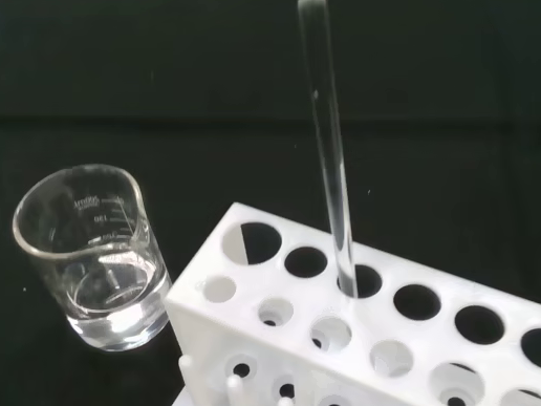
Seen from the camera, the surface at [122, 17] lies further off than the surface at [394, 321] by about 365 mm.
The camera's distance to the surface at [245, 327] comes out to 290 mm.
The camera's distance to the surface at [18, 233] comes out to 330 mm.
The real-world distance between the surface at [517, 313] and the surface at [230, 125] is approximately 301 mm.
